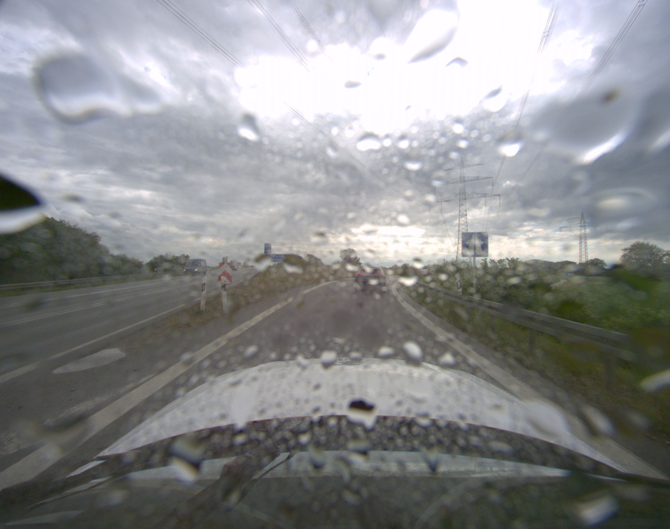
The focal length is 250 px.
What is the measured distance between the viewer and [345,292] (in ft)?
44.9

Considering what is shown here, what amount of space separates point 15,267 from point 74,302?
27.8 m

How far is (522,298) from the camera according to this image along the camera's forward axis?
9.41 m

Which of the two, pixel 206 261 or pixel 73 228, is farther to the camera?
pixel 73 228

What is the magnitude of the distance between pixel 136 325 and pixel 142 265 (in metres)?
86.9

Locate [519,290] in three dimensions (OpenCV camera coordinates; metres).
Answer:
(6.99, 1.07, 9.77)

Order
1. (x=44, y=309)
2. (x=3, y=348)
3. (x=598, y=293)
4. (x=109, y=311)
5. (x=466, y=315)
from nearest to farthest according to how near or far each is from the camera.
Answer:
(x=3, y=348) < (x=466, y=315) < (x=109, y=311) < (x=44, y=309) < (x=598, y=293)

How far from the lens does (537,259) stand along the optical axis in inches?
303

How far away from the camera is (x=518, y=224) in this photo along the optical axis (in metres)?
7.85

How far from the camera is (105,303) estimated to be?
10412mm

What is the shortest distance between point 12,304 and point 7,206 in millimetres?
24693

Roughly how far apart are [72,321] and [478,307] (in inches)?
434

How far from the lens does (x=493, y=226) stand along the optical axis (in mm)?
8239

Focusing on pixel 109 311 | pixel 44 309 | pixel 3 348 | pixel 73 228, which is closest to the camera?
pixel 3 348

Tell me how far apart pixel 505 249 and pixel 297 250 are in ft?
58.2

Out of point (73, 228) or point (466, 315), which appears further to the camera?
point (73, 228)

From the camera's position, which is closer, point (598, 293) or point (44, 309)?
point (44, 309)

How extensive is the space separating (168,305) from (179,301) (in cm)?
120

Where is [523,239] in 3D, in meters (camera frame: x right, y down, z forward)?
(5.78, -0.74, 7.90)

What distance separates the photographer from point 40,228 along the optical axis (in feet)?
92.6

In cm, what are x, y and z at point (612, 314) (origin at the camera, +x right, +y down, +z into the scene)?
(872, 163, 801)

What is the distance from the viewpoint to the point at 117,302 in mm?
10663

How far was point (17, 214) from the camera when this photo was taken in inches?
1118
